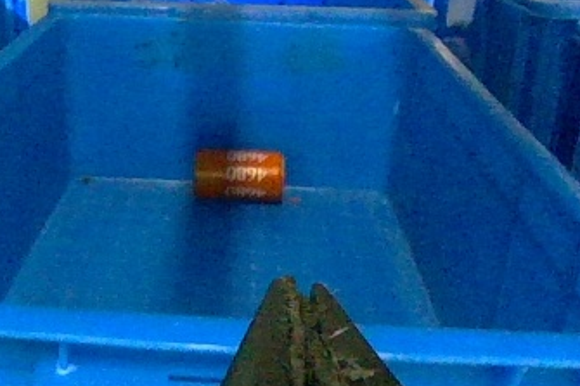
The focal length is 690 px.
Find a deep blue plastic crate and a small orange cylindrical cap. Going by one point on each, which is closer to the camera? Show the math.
Deep blue plastic crate: pixel (217, 348), depth ≈ 20.1 cm
Small orange cylindrical cap: pixel (238, 175), depth ≈ 59.6 cm
Compare the depths: 20.1 < 59.6
Closer to the camera: deep blue plastic crate
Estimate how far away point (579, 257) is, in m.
0.28
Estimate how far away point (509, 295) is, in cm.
34.3
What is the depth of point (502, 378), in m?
0.21
